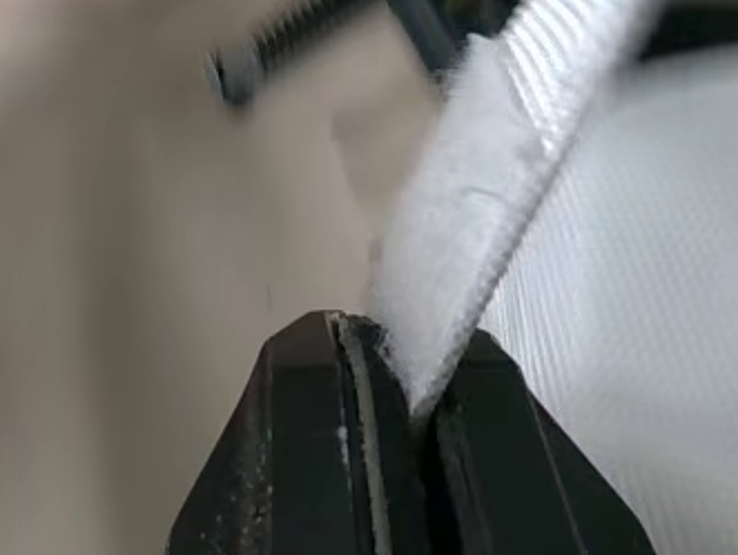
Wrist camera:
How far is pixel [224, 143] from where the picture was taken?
The camera sees pixel [224, 143] at a depth of 23.4 centimeters.

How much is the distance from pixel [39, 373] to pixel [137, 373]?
The distance separating pixel [39, 373] and pixel [137, 373] is roughly 3.4 centimeters.

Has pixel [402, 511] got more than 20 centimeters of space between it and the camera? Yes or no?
no

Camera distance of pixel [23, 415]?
Seen from the camera, pixel [23, 415] lies at a depth of 22.5 centimeters.

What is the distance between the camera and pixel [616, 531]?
The depth at pixel [616, 531] is 6.5 centimeters.

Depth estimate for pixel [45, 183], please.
From where the picture was taken, pixel [45, 183] is about 26.1 centimeters away.

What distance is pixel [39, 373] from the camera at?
In this image, the depth of pixel [39, 373] is roughly 22.9 centimeters.

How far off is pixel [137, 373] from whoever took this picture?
The range from the camera to pixel [137, 373] is 21.4 centimeters.

